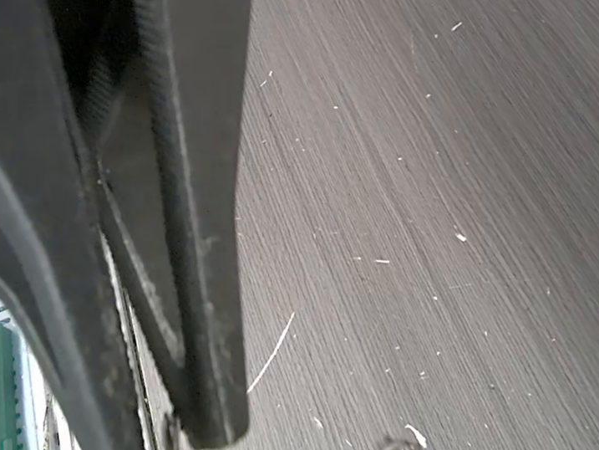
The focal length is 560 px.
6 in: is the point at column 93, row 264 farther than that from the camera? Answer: no
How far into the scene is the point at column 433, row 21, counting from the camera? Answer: 20.2 in
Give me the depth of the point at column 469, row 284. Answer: 17.1 in
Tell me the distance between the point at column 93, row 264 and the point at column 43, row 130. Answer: 0.7 in
